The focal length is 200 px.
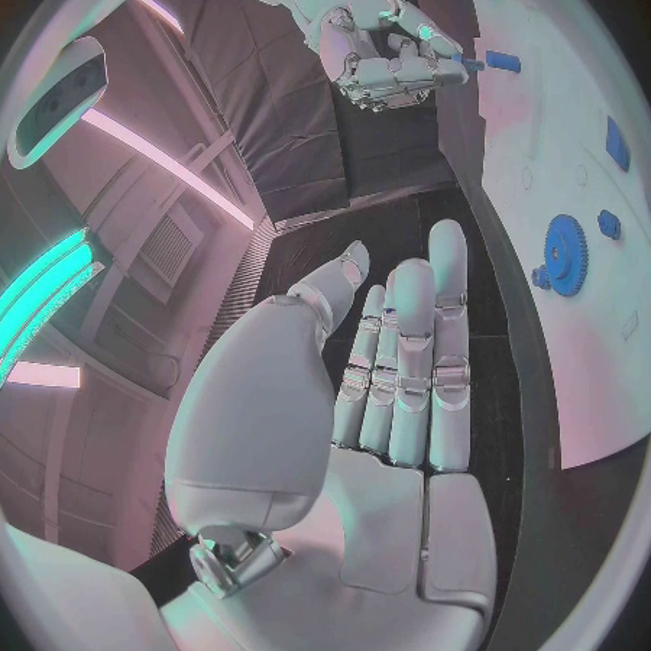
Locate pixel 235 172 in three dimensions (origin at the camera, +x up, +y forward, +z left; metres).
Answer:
(1.647, 2.173, 1.193)

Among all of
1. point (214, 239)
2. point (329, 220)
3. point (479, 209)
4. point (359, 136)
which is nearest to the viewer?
point (479, 209)

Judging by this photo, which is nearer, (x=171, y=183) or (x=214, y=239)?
(x=171, y=183)

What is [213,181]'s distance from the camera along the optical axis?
1.949 metres

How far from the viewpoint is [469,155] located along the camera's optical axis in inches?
11.80

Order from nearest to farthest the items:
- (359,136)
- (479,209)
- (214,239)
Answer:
(479,209) → (359,136) → (214,239)

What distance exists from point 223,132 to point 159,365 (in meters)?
2.543

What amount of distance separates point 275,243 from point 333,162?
68.3cm

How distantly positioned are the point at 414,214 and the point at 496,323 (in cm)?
61.9

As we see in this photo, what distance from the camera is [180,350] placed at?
1339 millimetres

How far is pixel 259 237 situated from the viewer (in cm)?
168.0

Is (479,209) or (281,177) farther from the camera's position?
(281,177)

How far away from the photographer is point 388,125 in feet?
2.664

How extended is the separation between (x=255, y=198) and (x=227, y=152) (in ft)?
2.249

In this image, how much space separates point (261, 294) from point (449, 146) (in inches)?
46.28

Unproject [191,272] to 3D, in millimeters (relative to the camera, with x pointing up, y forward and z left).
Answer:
(430, 1653, 1320)

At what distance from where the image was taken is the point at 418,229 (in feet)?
2.965

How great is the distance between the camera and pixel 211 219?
189.8 cm

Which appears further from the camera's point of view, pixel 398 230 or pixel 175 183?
pixel 175 183

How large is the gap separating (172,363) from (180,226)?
3.606ft

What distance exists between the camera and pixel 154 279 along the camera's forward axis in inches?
53.26

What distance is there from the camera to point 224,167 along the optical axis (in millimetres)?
2072

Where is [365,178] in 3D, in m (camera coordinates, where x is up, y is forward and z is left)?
(0.729, 1.083, -0.249)
